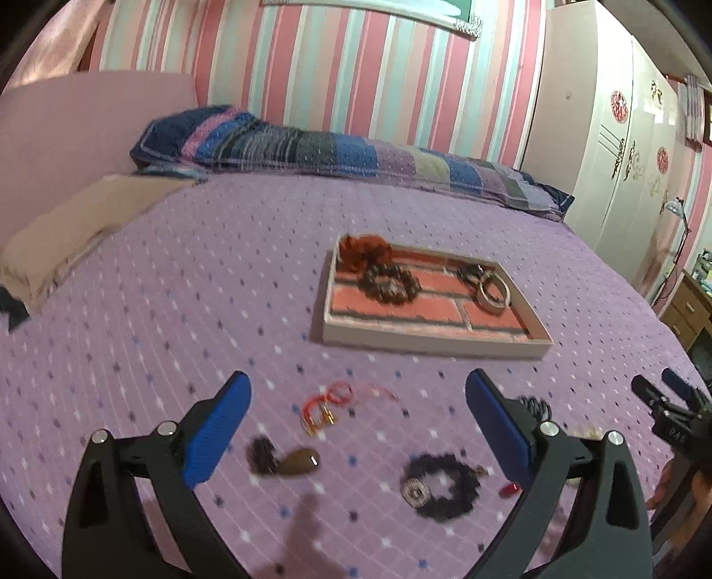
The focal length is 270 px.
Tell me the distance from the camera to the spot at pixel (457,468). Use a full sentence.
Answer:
Along the camera's viewing axis, the spot at pixel (457,468) is 195 millimetres out.
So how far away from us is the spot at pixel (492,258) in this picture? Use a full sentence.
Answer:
The spot at pixel (492,258) has a depth from the camera of 612 millimetres.
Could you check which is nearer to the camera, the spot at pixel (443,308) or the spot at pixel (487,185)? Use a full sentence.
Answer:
Comparing how far the spot at pixel (443,308) and the spot at pixel (487,185) are from the camera, the nearer is the spot at pixel (443,308).
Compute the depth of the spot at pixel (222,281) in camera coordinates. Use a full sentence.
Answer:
Seen from the camera, the spot at pixel (222,281) lies at a depth of 387 millimetres.
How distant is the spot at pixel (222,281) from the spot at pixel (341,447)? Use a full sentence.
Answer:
From the spot at pixel (341,447) to the spot at pixel (222,281) it is 300 millimetres.
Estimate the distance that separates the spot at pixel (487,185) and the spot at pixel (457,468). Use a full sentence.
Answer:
The spot at pixel (457,468) lies at a distance from the spot at pixel (487,185) of about 1252 millimetres.
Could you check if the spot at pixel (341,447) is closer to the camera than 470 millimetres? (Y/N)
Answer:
Y
